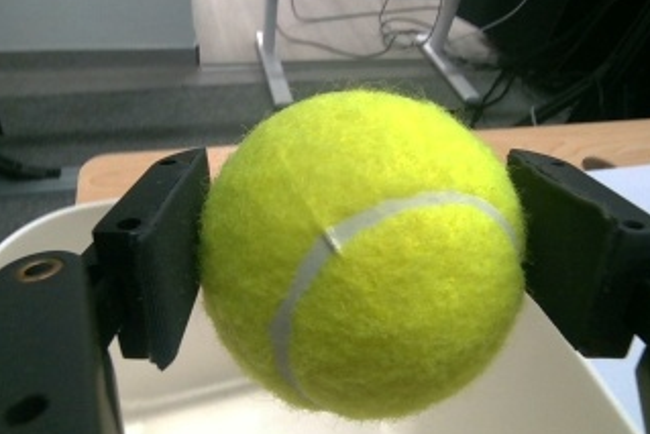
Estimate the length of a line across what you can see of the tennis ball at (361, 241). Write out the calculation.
True size: about 5.4 cm
Opposite edges: (361, 90), (361, 418)
Size in pixels = 418 - 90 = 328 px
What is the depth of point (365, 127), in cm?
6.7
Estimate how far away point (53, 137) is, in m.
1.354
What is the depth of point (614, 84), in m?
1.430
